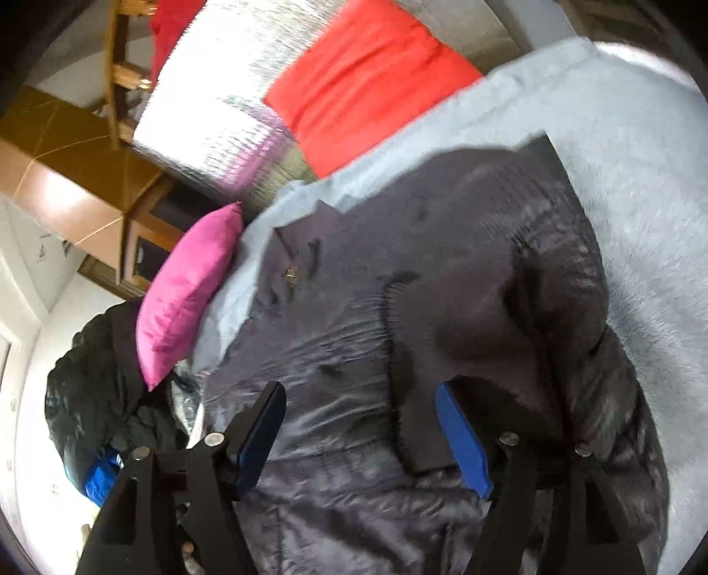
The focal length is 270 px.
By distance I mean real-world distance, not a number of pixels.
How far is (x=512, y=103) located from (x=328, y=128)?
0.36 metres

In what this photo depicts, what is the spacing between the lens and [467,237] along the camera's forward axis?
14.1cm

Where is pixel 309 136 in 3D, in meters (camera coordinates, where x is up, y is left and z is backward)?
(0.359, 0.103, -0.474)

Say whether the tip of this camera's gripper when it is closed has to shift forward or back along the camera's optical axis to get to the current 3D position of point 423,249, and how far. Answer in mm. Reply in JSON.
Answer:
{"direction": "forward", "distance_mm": 38}

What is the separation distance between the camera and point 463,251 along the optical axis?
0.14 m

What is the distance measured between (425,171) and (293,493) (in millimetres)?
274

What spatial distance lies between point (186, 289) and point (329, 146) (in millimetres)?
367

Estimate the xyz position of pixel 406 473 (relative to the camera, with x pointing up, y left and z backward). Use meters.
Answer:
(-0.081, -0.024, -0.117)

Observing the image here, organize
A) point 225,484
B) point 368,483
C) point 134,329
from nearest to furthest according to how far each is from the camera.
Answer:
point 225,484 → point 368,483 → point 134,329

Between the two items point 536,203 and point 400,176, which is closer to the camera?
point 536,203

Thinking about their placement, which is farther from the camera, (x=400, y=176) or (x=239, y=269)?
(x=239, y=269)

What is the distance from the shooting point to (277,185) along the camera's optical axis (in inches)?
30.09

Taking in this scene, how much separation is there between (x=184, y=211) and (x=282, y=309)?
703 mm

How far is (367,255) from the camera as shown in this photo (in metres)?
0.22

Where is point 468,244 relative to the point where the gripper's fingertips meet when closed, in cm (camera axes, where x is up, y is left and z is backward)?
(7.3, -5.9, -1.0)

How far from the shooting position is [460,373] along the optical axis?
10.6 cm

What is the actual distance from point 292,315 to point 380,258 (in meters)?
0.13

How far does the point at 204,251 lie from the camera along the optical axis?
38.9 cm

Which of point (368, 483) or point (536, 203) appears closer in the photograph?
point (536, 203)

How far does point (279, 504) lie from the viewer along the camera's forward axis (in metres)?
0.18

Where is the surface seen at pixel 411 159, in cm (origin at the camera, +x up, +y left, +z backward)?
(16.8, -5.8, -26.7)

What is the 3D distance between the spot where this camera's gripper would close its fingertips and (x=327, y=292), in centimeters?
13.6

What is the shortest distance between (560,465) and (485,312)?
0.07m

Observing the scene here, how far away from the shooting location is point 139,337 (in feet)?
1.44

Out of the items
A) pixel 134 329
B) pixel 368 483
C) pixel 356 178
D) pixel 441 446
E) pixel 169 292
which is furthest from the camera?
pixel 134 329

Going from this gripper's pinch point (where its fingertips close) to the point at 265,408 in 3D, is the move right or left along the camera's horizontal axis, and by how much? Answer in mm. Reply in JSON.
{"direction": "left", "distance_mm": 35}

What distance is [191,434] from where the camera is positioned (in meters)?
0.55
